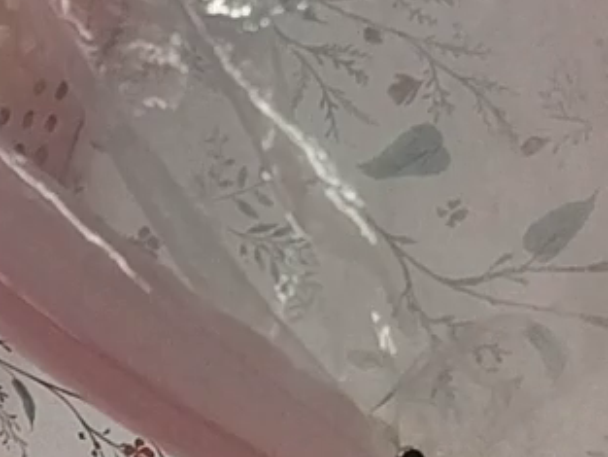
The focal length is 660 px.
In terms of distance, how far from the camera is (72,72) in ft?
0.892

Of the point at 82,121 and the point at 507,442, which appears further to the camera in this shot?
the point at 82,121

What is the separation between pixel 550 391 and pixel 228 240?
0.137 metres

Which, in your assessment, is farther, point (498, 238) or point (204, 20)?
point (204, 20)

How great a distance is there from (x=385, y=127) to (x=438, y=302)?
0.068 meters

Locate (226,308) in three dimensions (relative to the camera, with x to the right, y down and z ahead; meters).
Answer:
(-0.031, 0.032, 0.262)

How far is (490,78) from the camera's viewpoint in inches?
9.03

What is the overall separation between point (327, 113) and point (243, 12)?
2.23 inches

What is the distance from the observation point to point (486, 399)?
23.5 centimetres

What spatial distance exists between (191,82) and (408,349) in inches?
5.45

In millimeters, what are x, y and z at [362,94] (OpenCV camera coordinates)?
(22, -51, 247)

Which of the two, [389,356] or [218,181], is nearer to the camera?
[389,356]

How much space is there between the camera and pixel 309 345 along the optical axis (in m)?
0.258

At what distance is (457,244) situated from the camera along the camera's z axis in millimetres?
236

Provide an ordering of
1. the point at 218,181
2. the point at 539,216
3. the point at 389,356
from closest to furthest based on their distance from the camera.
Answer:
1. the point at 539,216
2. the point at 389,356
3. the point at 218,181

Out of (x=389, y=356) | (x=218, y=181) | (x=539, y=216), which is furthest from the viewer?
(x=218, y=181)

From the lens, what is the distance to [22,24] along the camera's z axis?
0.256 meters

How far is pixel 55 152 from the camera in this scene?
27.9 centimetres

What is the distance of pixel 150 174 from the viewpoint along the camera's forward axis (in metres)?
0.276

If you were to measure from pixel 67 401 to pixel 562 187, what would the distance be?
0.243 m

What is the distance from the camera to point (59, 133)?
0.907 feet

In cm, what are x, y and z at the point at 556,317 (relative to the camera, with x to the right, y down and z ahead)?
(8.9, 3.4, 22.4)

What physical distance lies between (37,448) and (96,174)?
5.81 inches
